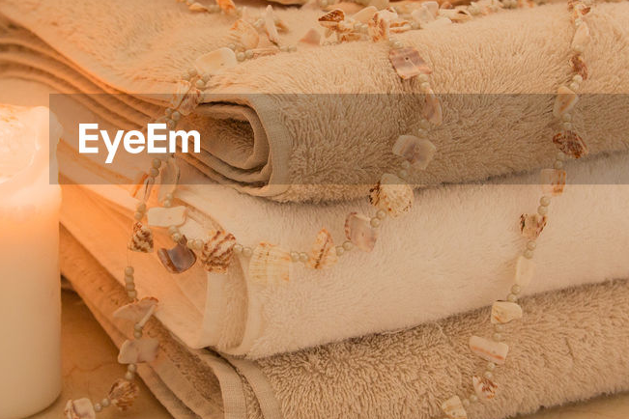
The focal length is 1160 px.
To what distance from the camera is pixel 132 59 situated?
0.67 metres

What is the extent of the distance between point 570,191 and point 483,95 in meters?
0.10

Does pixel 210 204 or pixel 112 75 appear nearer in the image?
pixel 210 204

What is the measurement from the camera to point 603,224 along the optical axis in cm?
66

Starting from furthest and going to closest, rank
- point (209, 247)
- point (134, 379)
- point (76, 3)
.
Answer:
point (76, 3)
point (134, 379)
point (209, 247)

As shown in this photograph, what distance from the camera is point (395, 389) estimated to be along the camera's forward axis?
1.98 feet

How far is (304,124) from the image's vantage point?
0.54m

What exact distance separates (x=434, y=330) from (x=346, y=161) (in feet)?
0.40

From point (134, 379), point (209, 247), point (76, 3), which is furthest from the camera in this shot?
point (76, 3)

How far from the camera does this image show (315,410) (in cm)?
58

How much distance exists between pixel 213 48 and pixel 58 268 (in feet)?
0.48

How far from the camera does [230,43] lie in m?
0.62

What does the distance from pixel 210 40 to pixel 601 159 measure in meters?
0.23

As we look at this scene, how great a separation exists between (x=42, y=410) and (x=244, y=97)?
22 centimetres

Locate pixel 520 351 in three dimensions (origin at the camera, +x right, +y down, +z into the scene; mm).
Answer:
(111, 77, 644)

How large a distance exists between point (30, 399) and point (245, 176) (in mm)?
180

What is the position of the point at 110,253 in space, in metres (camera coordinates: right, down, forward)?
(-0.12, 0.03, 0.67)

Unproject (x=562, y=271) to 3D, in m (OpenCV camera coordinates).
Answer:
(0.14, 0.03, 0.66)

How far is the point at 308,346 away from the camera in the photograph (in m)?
0.58

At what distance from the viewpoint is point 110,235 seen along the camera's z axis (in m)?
0.68

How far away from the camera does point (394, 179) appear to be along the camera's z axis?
1.87 ft

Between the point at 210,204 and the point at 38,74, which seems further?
the point at 38,74

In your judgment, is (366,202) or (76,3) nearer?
(366,202)
